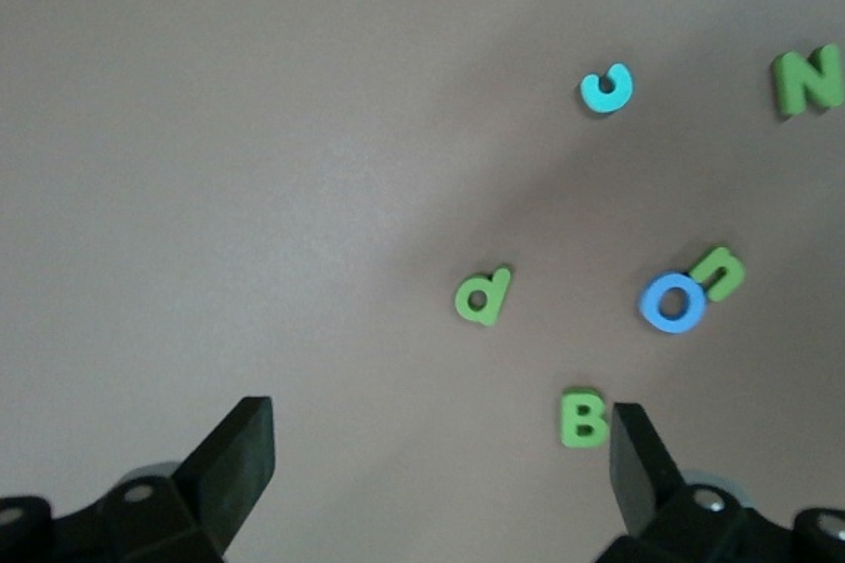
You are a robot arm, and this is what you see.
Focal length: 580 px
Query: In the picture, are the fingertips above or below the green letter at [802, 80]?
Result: Below.
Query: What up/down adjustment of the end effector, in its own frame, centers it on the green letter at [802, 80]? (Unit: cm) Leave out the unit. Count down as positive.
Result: -12
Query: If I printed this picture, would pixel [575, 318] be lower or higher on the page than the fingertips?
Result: Higher.
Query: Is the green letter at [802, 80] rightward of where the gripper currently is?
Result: Yes.
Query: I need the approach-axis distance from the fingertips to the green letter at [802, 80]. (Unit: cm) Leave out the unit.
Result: 14
